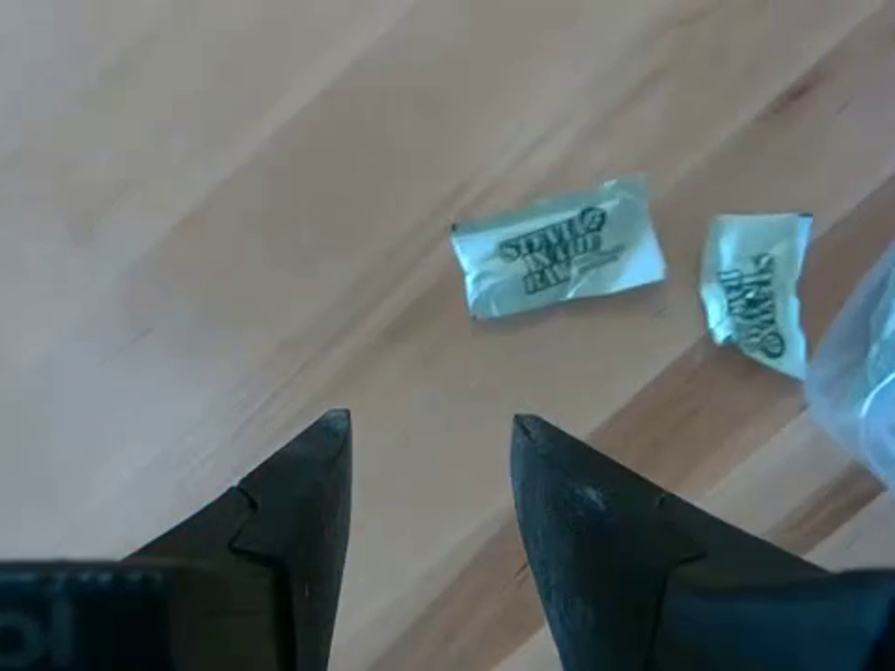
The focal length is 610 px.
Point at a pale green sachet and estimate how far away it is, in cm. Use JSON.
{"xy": [756, 250], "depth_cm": 18.4}
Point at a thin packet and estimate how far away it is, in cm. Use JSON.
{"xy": [552, 252], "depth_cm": 17.9}
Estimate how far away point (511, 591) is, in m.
0.201
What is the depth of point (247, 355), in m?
0.182
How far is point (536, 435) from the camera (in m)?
0.096
